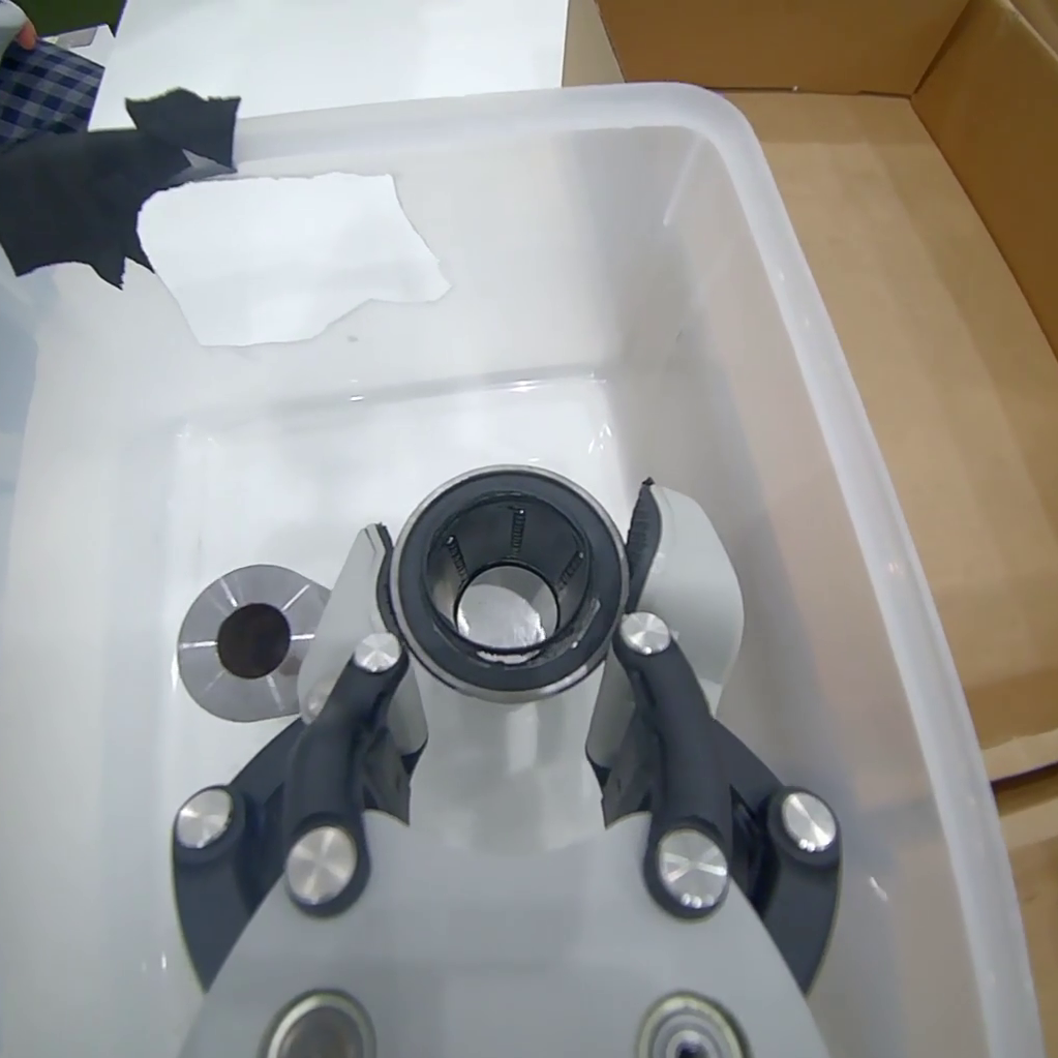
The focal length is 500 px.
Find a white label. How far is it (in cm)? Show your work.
Location: (289, 259)
Opposite edges: (162, 276), (416, 232)
Span in the image = sqrt((416 - 162)^2 + (276 - 232)^2) = 258 px
Actual span ≈ 7.0 cm
Distance from the camera = focal length * actual span / span in the image = 500 * 7.0 / 258 = 13.6 cm
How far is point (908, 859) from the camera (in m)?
0.078
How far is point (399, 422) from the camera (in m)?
0.194
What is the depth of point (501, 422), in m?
0.195
